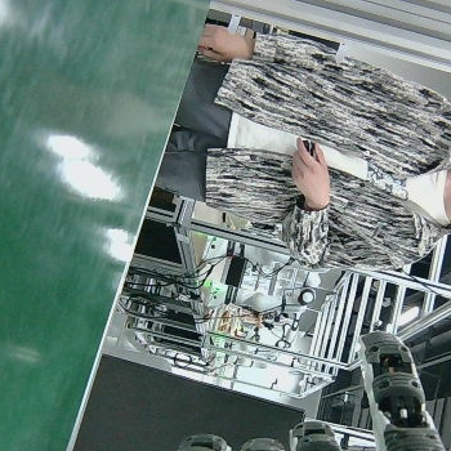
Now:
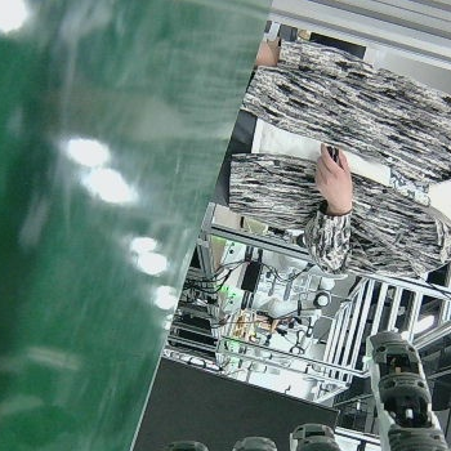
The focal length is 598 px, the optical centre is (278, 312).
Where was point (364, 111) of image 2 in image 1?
[340, 104]
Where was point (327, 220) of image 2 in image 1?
[305, 215]
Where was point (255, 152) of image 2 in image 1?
[231, 147]
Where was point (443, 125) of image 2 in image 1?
[420, 118]
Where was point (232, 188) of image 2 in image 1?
[208, 183]
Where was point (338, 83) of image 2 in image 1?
[314, 75]
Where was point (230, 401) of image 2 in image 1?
[195, 403]
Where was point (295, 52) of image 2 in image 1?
[271, 44]
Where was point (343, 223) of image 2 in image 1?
[320, 218]
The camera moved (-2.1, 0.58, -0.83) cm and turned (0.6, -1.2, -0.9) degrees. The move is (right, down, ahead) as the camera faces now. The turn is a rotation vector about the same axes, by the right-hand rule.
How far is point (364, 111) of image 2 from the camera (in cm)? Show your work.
In image 1: (340, 104)
Lens distortion: small
Corrected for the turn = (340, 104) rotated by (-0.6, 1.2, 0.9) degrees = (356, 112)
Disparity in x = 356 - 364 = -8 px, too small to triangulate
Depth ≈ 148.2 cm
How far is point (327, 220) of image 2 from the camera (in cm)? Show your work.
In image 1: (305, 215)
Lens distortion: small
Corrected for the turn = (305, 215) rotated by (-0.6, 1.2, 0.9) degrees = (319, 222)
Disparity in x = 319 - 327 = -8 px, too small to triangulate
Depth ≈ 154.7 cm
